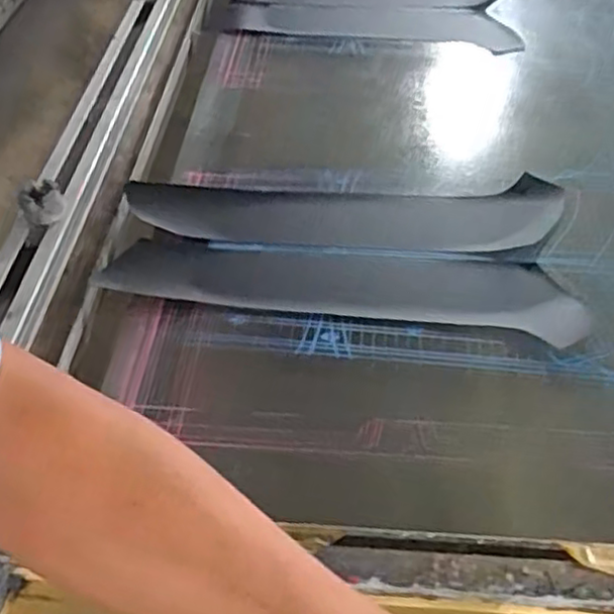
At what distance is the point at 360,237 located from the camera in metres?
0.69

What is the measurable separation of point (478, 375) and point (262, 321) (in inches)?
7.46

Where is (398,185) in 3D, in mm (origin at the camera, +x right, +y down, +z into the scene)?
(97, -128, 741)

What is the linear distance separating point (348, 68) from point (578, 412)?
1.858 feet

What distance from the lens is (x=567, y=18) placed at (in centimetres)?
99.3

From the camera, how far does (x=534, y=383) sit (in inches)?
22.69

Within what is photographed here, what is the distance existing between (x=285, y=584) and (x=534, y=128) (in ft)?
2.13

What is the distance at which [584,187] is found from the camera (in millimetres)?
733

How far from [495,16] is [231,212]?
1.727 ft

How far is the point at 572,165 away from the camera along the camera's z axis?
0.75 meters

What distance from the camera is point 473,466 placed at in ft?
1.75

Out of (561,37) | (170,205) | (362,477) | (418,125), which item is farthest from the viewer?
(561,37)

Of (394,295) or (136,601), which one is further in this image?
(394,295)

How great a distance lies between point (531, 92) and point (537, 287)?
1.060ft

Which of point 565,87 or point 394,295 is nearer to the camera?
point 394,295

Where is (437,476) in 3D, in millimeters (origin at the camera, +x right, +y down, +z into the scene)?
(98, 126, 530)

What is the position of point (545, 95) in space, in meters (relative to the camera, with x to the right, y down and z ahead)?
(0.287, -0.254, 0.839)

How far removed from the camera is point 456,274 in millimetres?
653

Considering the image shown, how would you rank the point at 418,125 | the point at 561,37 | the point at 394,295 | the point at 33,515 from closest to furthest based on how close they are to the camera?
the point at 33,515
the point at 394,295
the point at 418,125
the point at 561,37

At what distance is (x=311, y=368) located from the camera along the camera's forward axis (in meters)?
0.59

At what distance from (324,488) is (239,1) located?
0.77 m

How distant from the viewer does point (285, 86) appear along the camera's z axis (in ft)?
2.94
